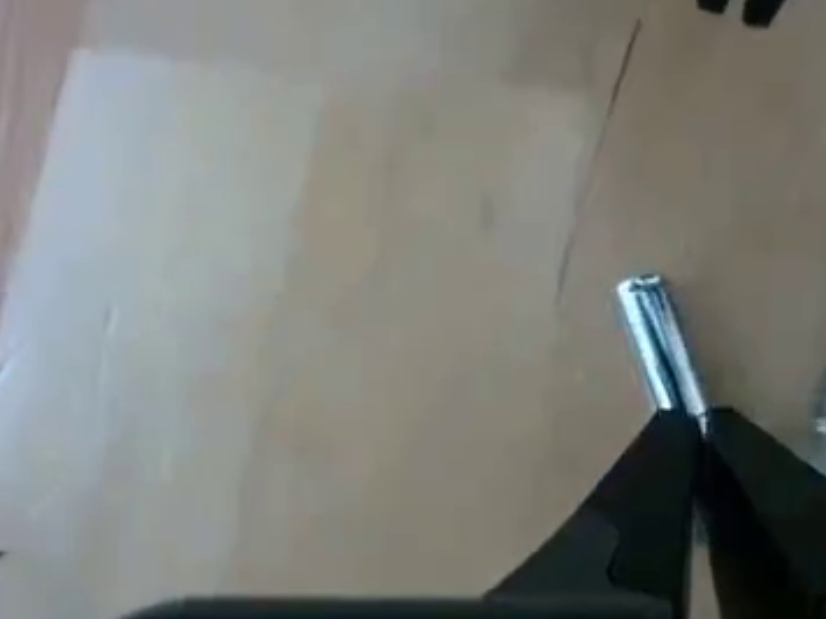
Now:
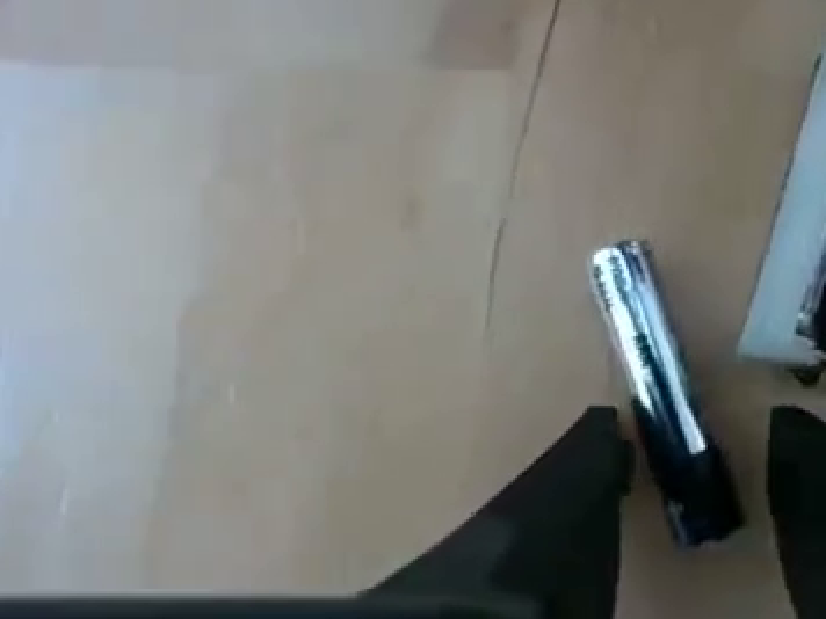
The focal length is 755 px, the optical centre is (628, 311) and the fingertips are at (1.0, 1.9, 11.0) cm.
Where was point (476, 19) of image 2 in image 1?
[556, 50]
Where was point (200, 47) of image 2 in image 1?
[301, 55]
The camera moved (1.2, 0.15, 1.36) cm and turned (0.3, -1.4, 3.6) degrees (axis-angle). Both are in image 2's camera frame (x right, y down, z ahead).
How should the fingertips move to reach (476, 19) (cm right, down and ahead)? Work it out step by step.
Match in image 1: (556, 50)
Lens distortion: small
Corrected for the turn = (556, 50) rotated by (-0.3, 1.4, -3.6) degrees = (559, 59)
Parallax in x = 559 - 476 = 83 px
Pixels from centre = 559 - 628 = -69 px
Depth = (focal length × move right - pixels from centre × move ahead) / parallax = (755 × 1.2 - (-69) × 1.36) / 83 = (906 - (-93.84)) / 83 = 999.84 / 83 = 12.0 cm
Right of the camera = (x - centre x) × depth / focal length = (476 - 628) × 12.0 / 755 = -2.4 cm
Down from the camera = (y - centre y) × depth / focal length = (19 - 311) × 12.0 / 755 = -4.6 cm
From the fingertips = (right, down, depth) - fingertips = (-2.4, -4.6, 12.0) - (1.0, 1.9, 11.0) = (-3.4, -6.5, 1.0) cm
Between the fingers? no
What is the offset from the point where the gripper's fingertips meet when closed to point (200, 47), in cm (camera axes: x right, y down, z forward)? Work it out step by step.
Match in image 1: (301, 55)
Lens distortion: small
Corrected for the turn = (301, 55) rotated by (-0.3, 1.4, -3.6) degrees = (308, 82)
Parallax in x = 308 - 200 = 108 px
Pixels from centre = 308 - 628 = -320 px
Depth = (focal length × move right - pixels from centre × move ahead) / parallax = (755 × 1.2 - (-320) × 1.36) / 108 = (906 - (-435.2)) / 108 = 1341.2 / 108 = 12.4 cm
Right of the camera = (x - centre x) × depth / focal length = (200 - 628) × 12.4 / 755 = -7.0 cm
Down from the camera = (y - centre y) × depth / focal length = (47 - 311) × 12.4 / 755 = -4.3 cm
From the fingertips = (right, down, depth) - fingertips = (-7.0, -4.3, 12.4) - (1.0, 1.9, 11.0) = (-8.0, -6.2, 1.4) cm
Between the fingers? no
